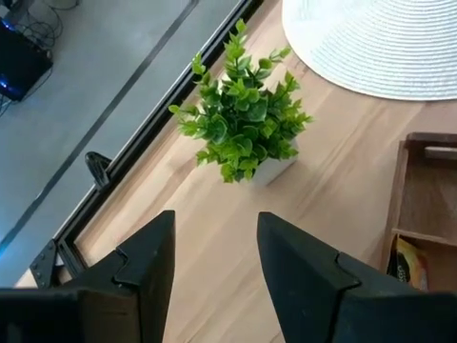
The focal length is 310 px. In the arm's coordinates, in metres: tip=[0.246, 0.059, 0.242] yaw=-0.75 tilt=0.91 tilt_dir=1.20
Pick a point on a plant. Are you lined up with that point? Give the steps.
Plant: at (247, 118)
Going straight down, the gripper lands at: (312, 294)
Error right in the image ≈ -0.014 m
Error up in the image ≈ 0.126 m
Image right, in the arm's axes = (cos(yaw), sin(yaw)) = (cos(-0.75), sin(-0.75)) = (0.732, -0.682)
Image up, in the arm's axes = (-sin(yaw), cos(yaw)) = (0.682, 0.732)
Move = error right · image right + error up · image up = -0.014 · (0.732, -0.682) + 0.126 · (0.682, 0.732) = (0.076, 0.102) m
New position = tip + move = (0.246, 0.059) + (0.076, 0.102) = (0.322, 0.161) m
Distance to move = √(0.076² + 0.102²) = 0.127 m
Lined up (within 0.02 m)? 0.127 ≥ 0.02, so no
